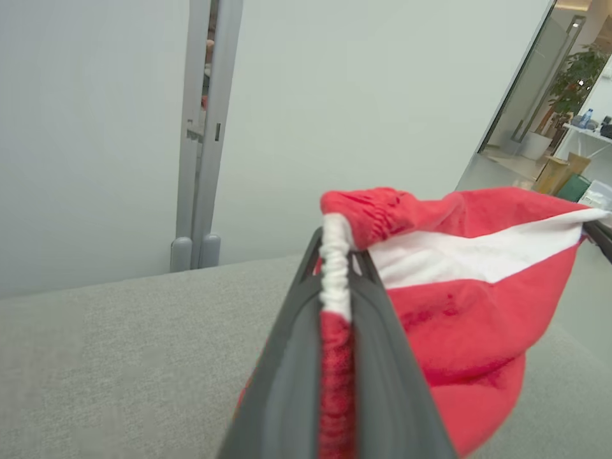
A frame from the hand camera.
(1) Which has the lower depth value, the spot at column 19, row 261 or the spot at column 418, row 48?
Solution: spot at column 19, row 261
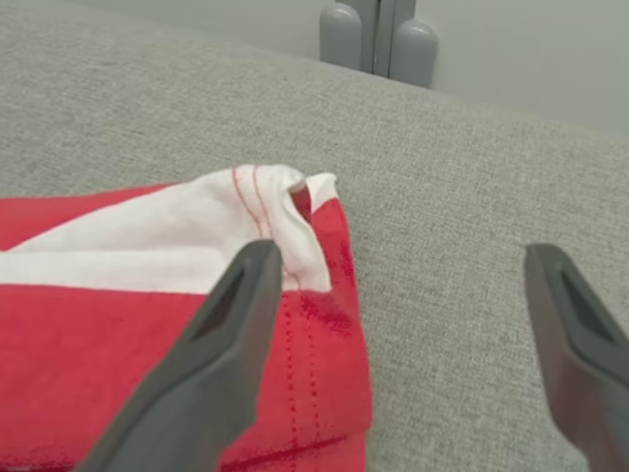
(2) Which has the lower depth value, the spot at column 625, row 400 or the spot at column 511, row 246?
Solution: spot at column 625, row 400
